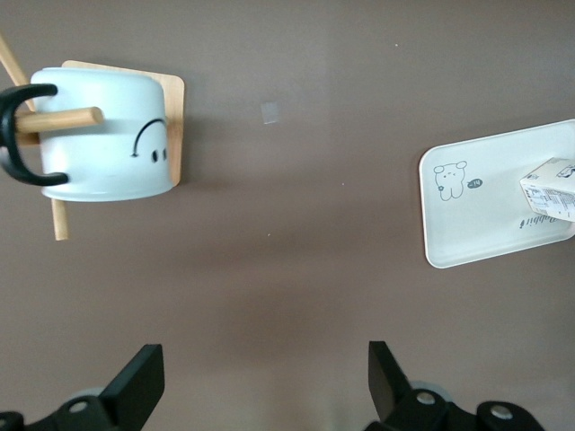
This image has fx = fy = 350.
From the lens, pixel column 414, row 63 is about 53.3 cm away.
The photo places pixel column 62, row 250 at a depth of 54.0 cm.
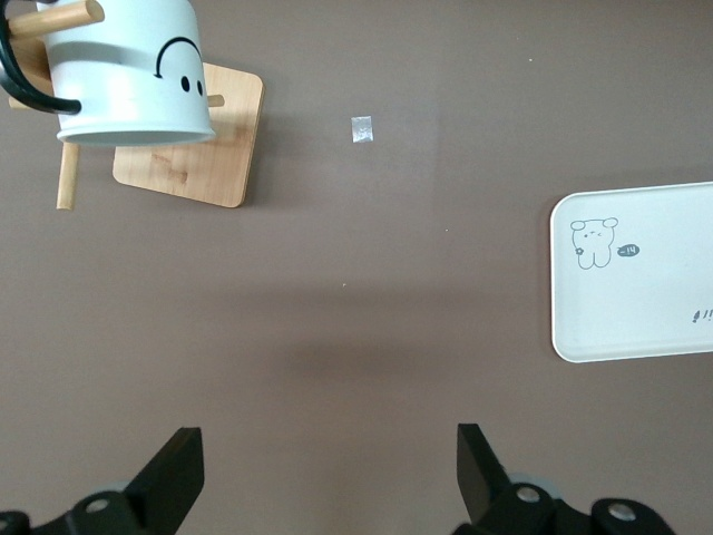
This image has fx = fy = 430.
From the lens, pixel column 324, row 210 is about 54.0 cm away.
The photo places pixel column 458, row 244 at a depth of 54.5 cm.
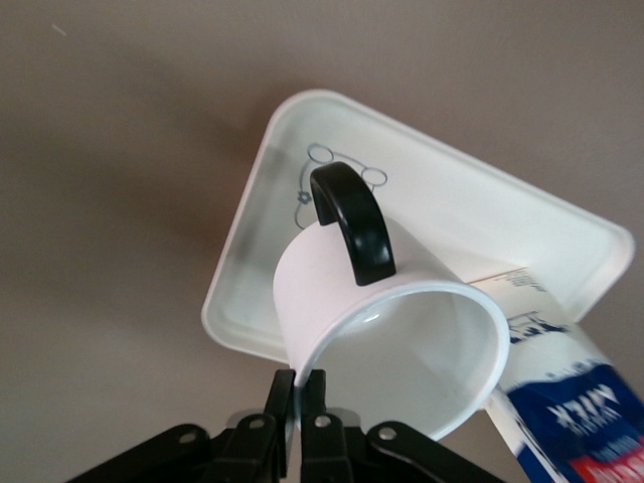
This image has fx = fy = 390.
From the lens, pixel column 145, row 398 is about 36.6 cm away.
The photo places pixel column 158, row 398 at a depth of 36.6 cm.
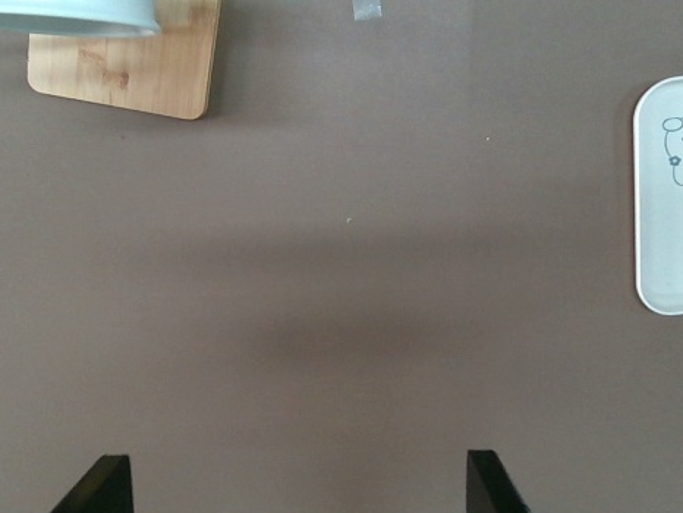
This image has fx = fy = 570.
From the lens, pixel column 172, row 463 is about 59.8 cm away.
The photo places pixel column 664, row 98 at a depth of 50.0 cm.
